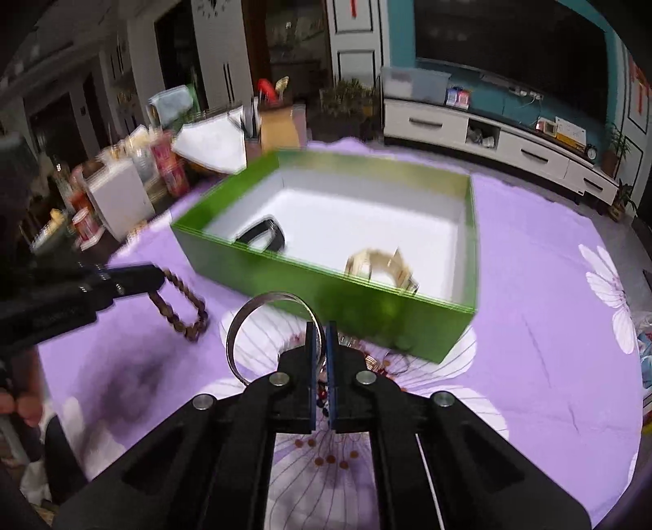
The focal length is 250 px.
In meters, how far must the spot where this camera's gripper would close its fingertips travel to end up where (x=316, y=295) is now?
0.053

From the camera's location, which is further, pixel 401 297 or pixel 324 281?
pixel 324 281

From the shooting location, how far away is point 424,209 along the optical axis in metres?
0.308

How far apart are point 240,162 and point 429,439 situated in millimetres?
470

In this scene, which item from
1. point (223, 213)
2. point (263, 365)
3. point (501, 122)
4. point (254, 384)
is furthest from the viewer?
point (501, 122)

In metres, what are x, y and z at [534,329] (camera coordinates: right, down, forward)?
(0.212, 0.064, 0.178)

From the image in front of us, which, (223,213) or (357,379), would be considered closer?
(357,379)

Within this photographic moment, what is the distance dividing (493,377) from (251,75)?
2.896 metres

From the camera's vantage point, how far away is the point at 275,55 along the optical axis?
2.720 meters

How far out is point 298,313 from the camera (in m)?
0.215

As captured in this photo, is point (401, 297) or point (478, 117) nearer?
point (401, 297)

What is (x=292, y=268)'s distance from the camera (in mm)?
170

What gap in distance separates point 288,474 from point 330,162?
34.6cm

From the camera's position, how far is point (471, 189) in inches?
8.86

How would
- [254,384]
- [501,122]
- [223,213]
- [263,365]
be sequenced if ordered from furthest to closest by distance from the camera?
[501,122], [223,213], [263,365], [254,384]

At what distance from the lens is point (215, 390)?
0.568 feet

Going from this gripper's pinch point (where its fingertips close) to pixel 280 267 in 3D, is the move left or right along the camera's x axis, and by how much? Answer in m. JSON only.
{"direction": "left", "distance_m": 0.031}

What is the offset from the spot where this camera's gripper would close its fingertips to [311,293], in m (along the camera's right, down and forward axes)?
(-0.009, -0.016, 0.052)

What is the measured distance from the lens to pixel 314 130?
1.679 m

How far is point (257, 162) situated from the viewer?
31.9 cm

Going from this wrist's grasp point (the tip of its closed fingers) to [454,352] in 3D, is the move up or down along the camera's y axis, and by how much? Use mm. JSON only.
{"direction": "down", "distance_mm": 37}

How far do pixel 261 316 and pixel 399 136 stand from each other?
1.797 metres

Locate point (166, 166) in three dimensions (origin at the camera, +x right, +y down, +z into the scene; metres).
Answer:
(-0.308, -0.194, 0.400)

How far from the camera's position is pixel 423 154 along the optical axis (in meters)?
1.578

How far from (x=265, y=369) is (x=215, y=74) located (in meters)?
3.194

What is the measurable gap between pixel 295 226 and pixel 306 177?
3.51 inches

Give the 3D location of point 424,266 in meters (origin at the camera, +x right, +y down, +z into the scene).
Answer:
(0.108, 0.001, 0.251)
